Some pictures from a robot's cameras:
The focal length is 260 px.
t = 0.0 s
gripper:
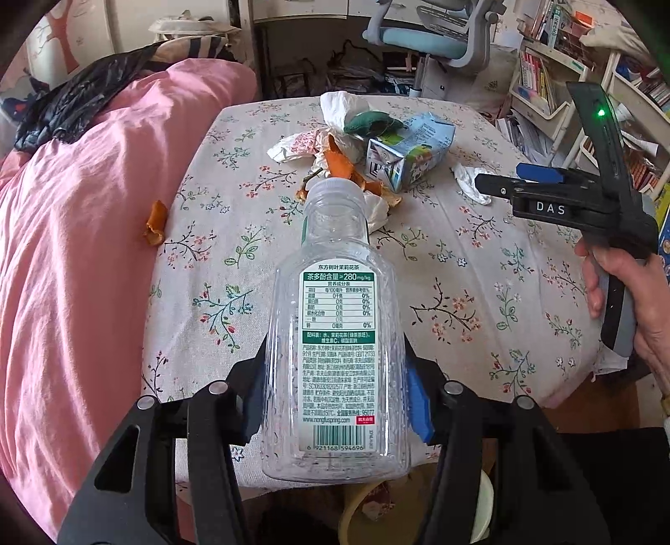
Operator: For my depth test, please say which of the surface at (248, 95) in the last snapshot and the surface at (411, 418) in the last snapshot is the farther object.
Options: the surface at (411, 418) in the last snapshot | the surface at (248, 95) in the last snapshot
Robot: the surface at (248, 95) in the last snapshot
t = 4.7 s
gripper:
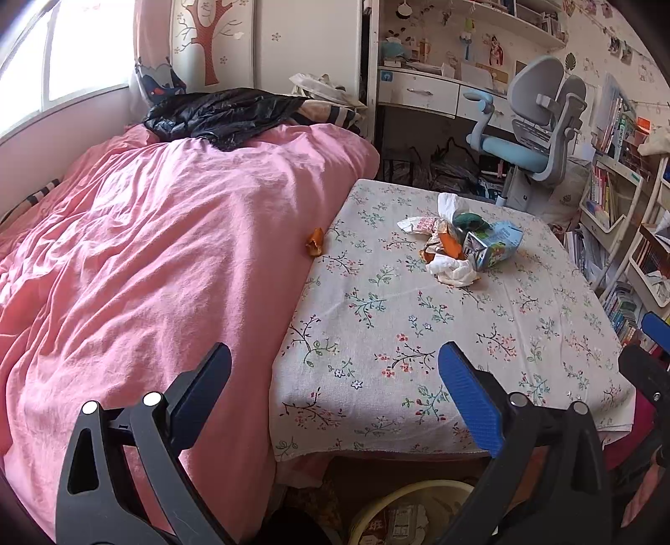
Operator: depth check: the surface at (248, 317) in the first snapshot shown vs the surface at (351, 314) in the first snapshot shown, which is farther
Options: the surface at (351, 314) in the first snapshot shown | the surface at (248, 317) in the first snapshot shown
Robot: the surface at (248, 317) in the first snapshot shown
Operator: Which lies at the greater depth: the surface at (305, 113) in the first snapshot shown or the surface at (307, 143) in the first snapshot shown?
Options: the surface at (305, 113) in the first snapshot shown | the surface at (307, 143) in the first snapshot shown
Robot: the surface at (305, 113) in the first snapshot shown
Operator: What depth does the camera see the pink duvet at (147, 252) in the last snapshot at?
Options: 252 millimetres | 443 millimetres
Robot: 252 millimetres
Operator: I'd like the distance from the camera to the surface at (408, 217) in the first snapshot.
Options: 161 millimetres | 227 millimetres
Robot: 227 millimetres
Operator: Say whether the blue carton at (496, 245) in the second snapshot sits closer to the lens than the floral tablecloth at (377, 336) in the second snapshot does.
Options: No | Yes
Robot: No
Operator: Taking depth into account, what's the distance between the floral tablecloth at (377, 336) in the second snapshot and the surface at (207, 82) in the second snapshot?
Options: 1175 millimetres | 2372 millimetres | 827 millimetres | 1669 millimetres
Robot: 1669 millimetres
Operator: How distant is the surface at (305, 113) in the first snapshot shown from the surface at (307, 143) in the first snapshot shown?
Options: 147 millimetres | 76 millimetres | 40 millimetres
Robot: 147 millimetres
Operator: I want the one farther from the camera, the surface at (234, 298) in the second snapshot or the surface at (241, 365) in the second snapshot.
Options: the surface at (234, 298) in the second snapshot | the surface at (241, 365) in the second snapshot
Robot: the surface at (234, 298) in the second snapshot
